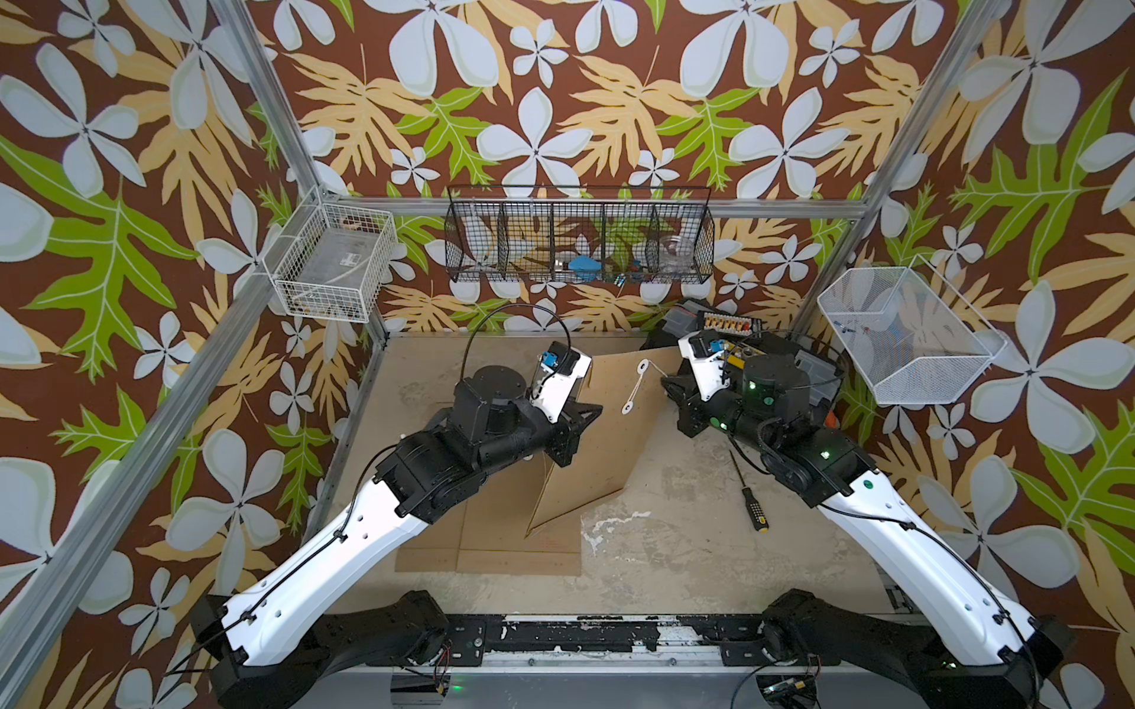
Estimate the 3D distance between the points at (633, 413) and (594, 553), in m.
0.349
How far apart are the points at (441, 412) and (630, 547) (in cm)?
55.6
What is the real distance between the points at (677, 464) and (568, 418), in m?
0.538
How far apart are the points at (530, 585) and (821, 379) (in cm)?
72.1
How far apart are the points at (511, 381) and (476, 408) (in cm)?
5.5
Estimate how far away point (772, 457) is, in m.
0.505
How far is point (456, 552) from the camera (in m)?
0.841
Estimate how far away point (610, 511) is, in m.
0.912
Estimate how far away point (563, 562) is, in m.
0.834
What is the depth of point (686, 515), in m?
0.903
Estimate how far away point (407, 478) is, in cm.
43.1
